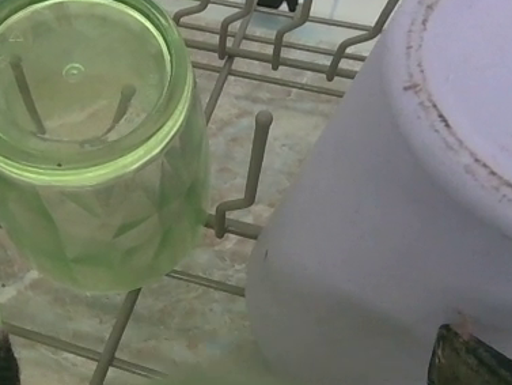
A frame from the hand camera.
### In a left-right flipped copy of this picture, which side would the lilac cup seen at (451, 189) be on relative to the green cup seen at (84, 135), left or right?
left

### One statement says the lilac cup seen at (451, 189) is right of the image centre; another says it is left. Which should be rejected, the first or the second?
the second

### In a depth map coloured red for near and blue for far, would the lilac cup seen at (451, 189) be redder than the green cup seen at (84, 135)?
yes

